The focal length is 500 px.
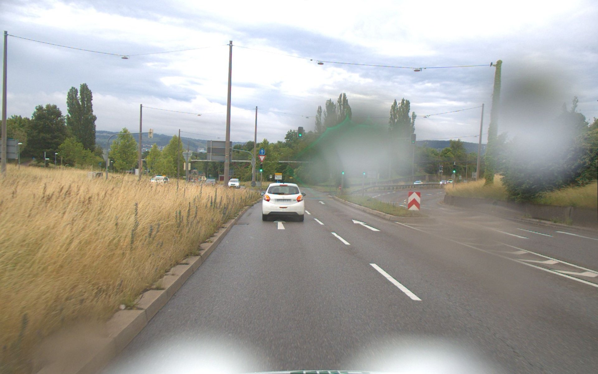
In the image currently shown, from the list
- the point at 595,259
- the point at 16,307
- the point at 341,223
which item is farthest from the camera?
the point at 341,223

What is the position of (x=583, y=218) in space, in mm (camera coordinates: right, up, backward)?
(13070, -1556, -23532)

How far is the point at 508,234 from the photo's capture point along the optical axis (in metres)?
16.9

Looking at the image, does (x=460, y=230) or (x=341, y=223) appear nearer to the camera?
(x=460, y=230)

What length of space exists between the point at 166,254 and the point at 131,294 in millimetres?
2144

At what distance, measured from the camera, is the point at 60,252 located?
5766 mm

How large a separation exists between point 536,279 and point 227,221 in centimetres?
944

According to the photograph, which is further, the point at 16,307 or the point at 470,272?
the point at 470,272

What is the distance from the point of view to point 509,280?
8.17m

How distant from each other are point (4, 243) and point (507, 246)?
11314 millimetres

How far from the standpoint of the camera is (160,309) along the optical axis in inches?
234

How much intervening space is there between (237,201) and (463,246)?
15.0 metres

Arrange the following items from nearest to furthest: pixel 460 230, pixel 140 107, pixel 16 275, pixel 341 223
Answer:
pixel 16 275 → pixel 460 230 → pixel 341 223 → pixel 140 107

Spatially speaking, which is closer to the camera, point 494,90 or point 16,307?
point 16,307

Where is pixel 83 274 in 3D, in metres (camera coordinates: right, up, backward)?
(-2.24, -0.87, -5.11)

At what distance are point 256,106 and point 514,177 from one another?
173ft

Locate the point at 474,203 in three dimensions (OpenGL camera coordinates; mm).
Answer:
(13268, -1456, -39089)

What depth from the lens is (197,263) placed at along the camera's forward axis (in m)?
8.66

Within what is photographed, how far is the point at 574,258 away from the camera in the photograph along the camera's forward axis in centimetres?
1120

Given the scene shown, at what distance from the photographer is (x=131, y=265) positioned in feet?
21.4

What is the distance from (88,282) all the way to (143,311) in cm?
79

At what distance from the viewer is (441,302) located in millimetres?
6646

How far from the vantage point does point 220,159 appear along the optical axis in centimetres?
4082
